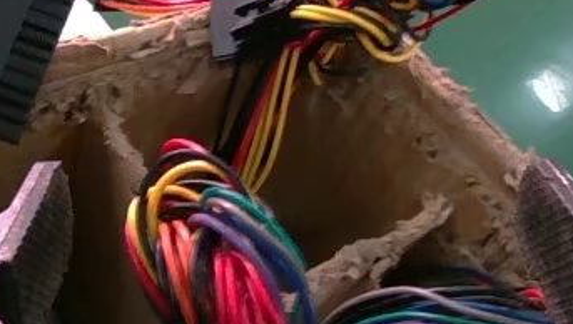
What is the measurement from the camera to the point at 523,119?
180.5 centimetres

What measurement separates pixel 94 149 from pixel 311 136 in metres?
0.078

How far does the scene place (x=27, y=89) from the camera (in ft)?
0.570

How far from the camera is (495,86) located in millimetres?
1842

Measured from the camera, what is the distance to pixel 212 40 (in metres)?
0.216

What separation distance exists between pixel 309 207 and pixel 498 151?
0.074 metres

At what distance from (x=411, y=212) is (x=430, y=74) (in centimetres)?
4.5

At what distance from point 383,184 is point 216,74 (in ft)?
0.219

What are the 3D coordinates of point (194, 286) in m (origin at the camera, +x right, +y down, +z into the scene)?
(-0.017, 0.023, 0.136)

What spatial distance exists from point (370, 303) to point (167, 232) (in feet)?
0.221

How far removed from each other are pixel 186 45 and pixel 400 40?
6.3cm

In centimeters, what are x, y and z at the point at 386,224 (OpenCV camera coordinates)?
(3.3, 2.1, 24.9)

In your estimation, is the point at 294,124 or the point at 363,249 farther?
the point at 294,124

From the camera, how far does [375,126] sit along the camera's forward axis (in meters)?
0.241

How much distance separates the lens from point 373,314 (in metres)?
0.184

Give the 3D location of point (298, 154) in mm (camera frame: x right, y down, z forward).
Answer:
(4, -3, 259)

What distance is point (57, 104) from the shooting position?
0.649 ft

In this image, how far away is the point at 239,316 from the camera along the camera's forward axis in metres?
0.135

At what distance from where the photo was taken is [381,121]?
23.9cm
